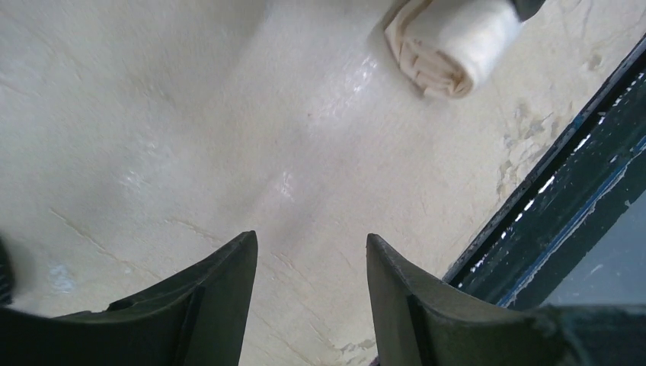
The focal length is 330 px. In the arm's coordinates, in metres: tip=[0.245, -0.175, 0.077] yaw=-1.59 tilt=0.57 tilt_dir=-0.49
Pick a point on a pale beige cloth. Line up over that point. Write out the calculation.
Pale beige cloth: pixel (449, 36)
Spot straight below the gripper: (284, 187)
Offset right in the image ≈ 0.080 m
Offset up in the image ≈ 0.089 m
Image right, in the arm's axes = (cos(yaw), sin(yaw)) = (cos(-1.59), sin(-1.59)) = (-0.019, -1.000)
Image up, in the arm's axes = (-sin(yaw), cos(yaw)) = (1.000, -0.019)
Move = offset right × image right + offset up × image up = 0.080 × (-0.019, -1.000) + 0.089 × (1.000, -0.019) = (0.087, -0.082) m
New position = tip + move = (0.245, -0.175) + (0.087, -0.082) = (0.332, -0.257) m
Distance to move = √(0.087² + (-0.082)²) = 0.120 m
Lined up before the move (within 0.02 m)? 0.120 ≥ 0.02, so no
